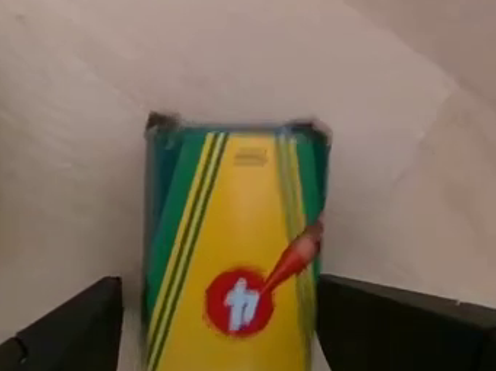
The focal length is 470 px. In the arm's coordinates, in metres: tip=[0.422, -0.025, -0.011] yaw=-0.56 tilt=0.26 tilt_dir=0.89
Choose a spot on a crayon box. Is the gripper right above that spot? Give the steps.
Crayon box: at (233, 320)
Where the gripper would land: (226, 298)
Offset right in the picture ≈ -0.001 m
Offset up in the picture ≈ 0.000 m
Picture right, in the arm's axes = (cos(yaw), sin(yaw)) = (cos(-0.56), sin(-0.56)) = (0.847, -0.531)
Picture up, in the arm's axes = (-sin(yaw), cos(yaw)) = (0.531, 0.847)
Move = offset right × picture right + offset up × picture up = -0.001 × (0.847, -0.531) + 0.000 × (0.531, 0.847) = (-0.001, 0.001) m
Goal = tip + move = (0.422, -0.025) + (-0.001, 0.001) = (0.421, -0.024) m
Distance to move = √((-0.001)² + 0.001²) = 0.001 m
Lined up (within 0.02 m)? 0.001 < 0.02, so yes
